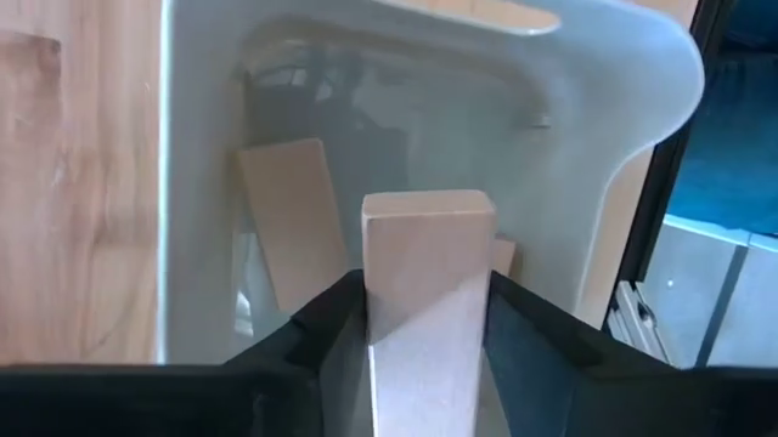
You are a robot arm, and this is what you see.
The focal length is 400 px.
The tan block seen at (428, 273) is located 19 millimeters from the end effector's fingertips.
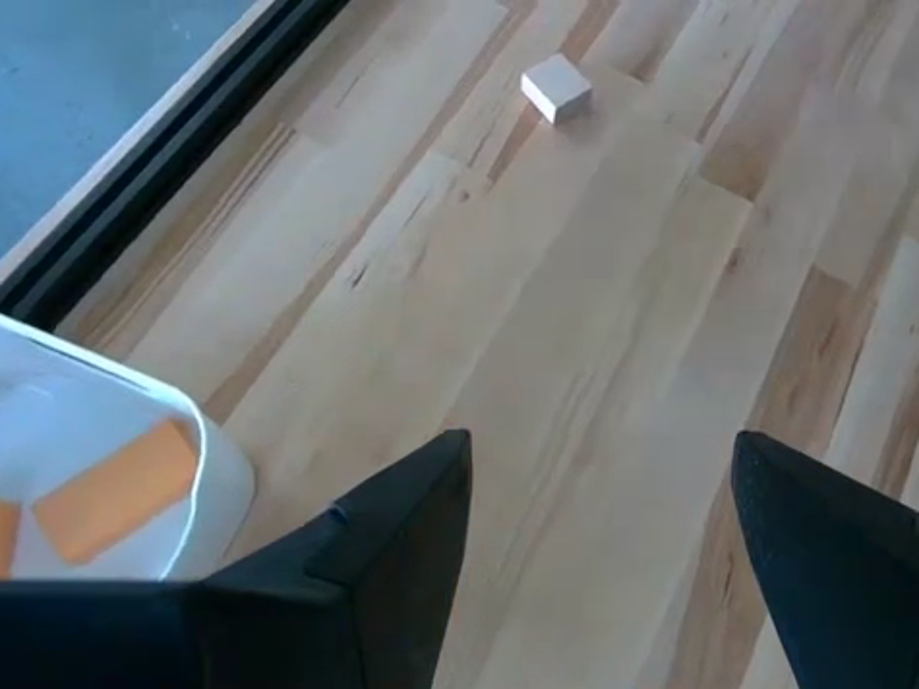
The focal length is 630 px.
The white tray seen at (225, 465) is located 198 millimeters from the end effector's fingertips.
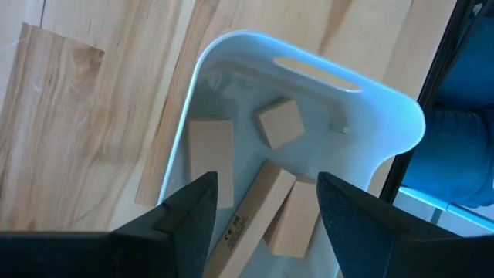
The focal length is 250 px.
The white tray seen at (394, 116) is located 97 millimeters from the end effector's fingertips.
